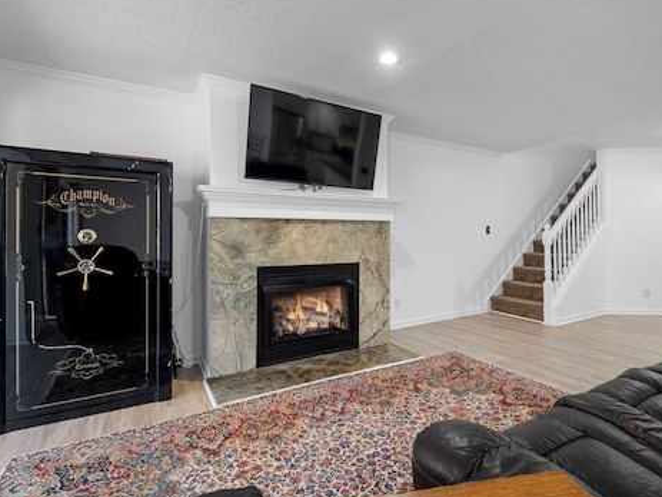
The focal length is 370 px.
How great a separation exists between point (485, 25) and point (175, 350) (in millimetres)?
3412

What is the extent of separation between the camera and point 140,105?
3.27m

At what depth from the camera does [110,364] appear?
8.69 ft

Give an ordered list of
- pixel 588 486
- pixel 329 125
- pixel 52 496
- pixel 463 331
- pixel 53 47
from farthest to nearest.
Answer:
pixel 463 331
pixel 329 125
pixel 53 47
pixel 52 496
pixel 588 486

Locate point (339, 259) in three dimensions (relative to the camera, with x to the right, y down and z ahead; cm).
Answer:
(10, 11, 365)

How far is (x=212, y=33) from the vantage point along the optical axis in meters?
2.38

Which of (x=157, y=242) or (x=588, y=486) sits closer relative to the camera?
(x=588, y=486)

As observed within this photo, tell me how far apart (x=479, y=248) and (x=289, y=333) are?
315 centimetres

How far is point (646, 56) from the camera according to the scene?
7.96 ft

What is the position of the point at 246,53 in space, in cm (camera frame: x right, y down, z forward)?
(-57, -136, 261)

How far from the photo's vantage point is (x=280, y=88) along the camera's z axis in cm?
319

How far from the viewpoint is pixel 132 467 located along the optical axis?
6.52 ft

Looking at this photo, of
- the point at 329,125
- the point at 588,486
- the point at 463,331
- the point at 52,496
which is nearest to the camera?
the point at 588,486

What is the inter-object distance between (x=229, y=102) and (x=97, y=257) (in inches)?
60.3

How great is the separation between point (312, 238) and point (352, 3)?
77.9 inches

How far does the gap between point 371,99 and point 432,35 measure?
3.80 ft

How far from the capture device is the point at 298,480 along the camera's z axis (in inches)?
71.3

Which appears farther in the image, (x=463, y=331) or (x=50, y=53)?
(x=463, y=331)

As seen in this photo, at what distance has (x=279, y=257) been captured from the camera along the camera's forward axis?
132 inches

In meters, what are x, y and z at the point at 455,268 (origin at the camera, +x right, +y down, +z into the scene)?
(1.73, 0.27, 4.99)

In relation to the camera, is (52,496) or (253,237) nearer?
(52,496)

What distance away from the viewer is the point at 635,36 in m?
2.18

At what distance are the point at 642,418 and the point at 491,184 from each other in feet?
14.3
